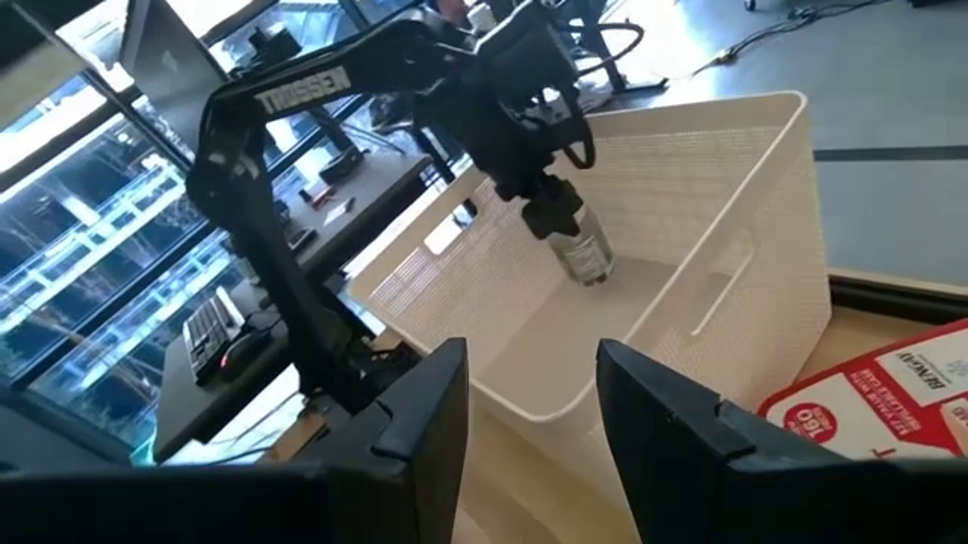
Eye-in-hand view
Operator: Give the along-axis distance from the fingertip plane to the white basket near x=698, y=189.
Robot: around 14.6 in
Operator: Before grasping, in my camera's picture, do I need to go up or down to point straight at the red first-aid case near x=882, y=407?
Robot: down
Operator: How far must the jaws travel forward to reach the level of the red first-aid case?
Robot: around 6.0 in
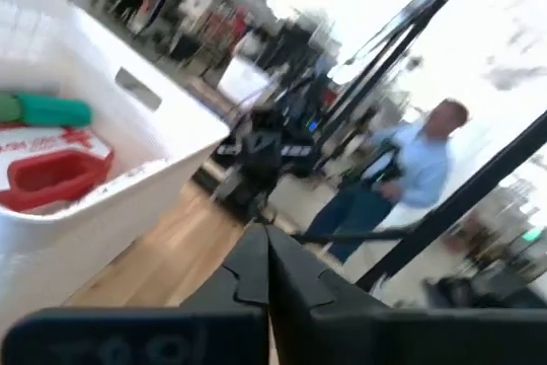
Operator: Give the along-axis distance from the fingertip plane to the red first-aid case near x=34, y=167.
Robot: around 10.3 in
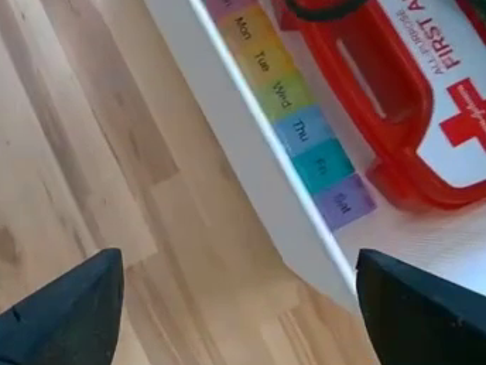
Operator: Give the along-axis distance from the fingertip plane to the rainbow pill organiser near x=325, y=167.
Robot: around 9.7 in
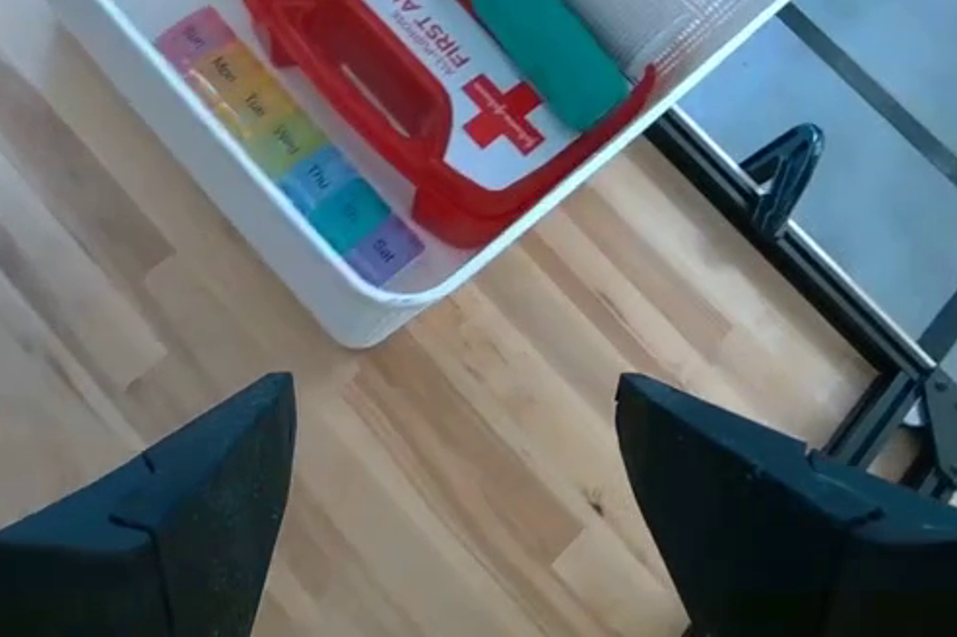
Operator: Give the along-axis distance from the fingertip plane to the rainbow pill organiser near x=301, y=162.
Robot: around 12.6 in
